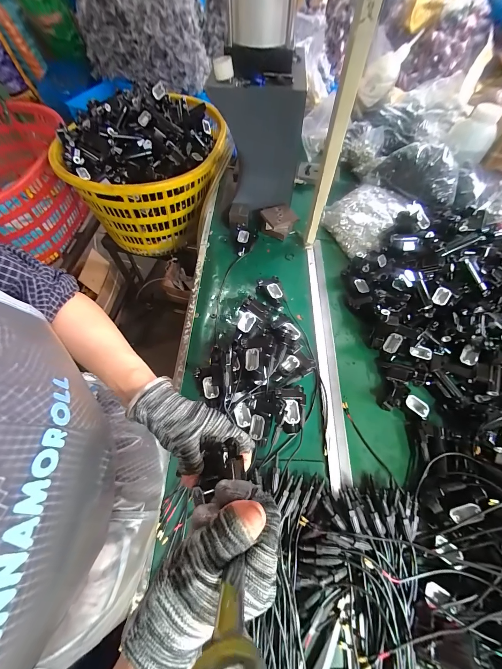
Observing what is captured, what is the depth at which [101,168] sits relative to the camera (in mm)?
750

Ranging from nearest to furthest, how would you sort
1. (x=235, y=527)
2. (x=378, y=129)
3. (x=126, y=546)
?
(x=235, y=527), (x=126, y=546), (x=378, y=129)

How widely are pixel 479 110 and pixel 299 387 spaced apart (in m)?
0.929

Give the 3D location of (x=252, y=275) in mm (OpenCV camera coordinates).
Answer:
(4, -151, 668)

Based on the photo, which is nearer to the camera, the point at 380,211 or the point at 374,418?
the point at 374,418

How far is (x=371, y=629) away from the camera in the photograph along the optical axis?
1.097 feet

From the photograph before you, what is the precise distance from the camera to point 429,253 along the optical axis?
572 mm

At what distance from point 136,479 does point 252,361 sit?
0.241 m

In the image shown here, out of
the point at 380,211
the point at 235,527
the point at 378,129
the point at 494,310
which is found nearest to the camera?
the point at 235,527

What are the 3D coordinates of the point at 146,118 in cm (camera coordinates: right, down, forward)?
(-31.9, -66.1, 79.9)

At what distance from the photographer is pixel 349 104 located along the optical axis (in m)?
0.417

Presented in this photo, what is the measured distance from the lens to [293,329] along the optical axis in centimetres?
53.0

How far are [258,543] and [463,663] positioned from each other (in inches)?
15.04

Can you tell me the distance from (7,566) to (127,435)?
17.2cm

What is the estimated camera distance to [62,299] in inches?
11.67

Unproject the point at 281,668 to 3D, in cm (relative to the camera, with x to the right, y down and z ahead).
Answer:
(3.7, 40.4, 31.5)

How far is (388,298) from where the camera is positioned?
557mm

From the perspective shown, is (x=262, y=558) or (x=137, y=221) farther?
(x=137, y=221)

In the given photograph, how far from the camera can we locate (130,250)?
38.59 inches

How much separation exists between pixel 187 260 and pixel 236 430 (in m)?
0.894

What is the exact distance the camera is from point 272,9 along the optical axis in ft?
1.692

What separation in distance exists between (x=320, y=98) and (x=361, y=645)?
1369 millimetres

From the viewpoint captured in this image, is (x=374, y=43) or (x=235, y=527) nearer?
(x=235, y=527)
